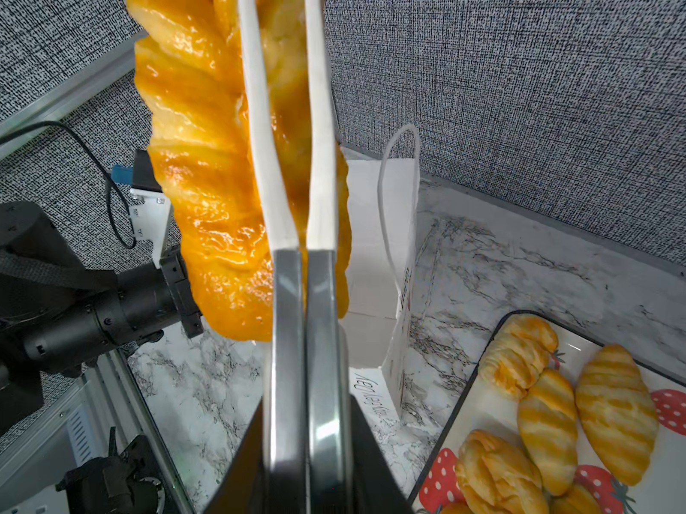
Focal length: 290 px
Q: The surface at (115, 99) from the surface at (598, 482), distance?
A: 82.4 centimetres
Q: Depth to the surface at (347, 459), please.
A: 6.3 centimetres
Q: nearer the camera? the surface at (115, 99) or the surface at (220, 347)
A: the surface at (115, 99)
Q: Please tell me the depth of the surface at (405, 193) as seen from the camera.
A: 34.0 centimetres
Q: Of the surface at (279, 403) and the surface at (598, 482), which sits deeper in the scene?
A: the surface at (598, 482)
